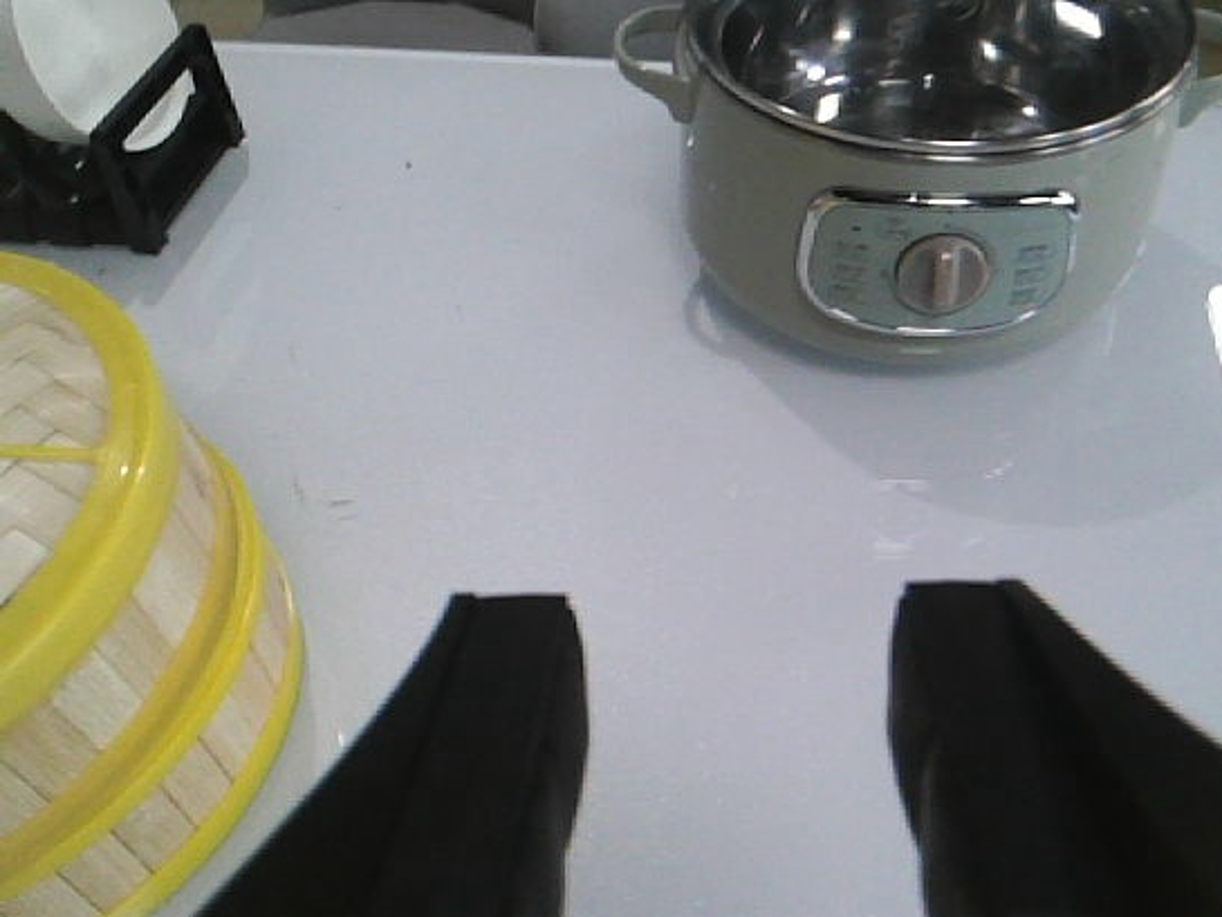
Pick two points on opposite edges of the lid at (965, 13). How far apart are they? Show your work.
True span ≈ 23.6 cm
Endpoints: (687, 13), (1191, 13)
Span in pixels = 1191 - 687 = 504 px
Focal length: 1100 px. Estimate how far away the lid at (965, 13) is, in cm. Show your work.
Depth = focal length × true span / span in pixels = 1100 × 23.6 / 504 = 51.5 cm
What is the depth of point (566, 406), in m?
0.55
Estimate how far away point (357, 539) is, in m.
0.49
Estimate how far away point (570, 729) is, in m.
0.10
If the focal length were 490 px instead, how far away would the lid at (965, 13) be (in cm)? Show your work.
Depth = focal length × true span / span in pixels = 490 × 23.6 / 504 = 22.9 cm
